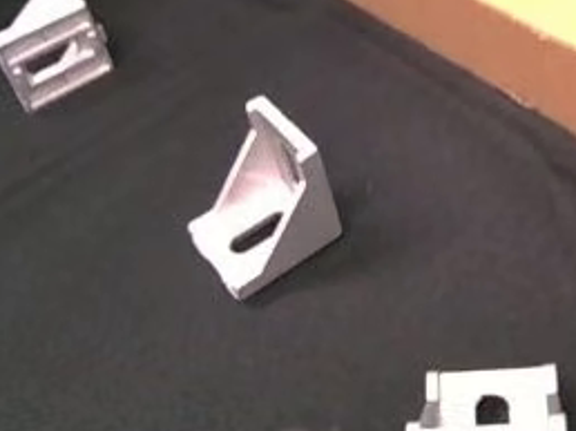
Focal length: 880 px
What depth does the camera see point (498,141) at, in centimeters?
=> About 30.1 centimeters.
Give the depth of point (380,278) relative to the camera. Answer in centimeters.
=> 27.6 centimeters from the camera.
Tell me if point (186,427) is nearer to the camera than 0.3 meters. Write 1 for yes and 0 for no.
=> 1
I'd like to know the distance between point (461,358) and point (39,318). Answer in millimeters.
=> Around 138 millimeters.
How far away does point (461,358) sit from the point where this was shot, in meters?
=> Roughly 0.250 meters from the viewpoint.
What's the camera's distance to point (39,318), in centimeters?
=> It's 30.0 centimeters away.
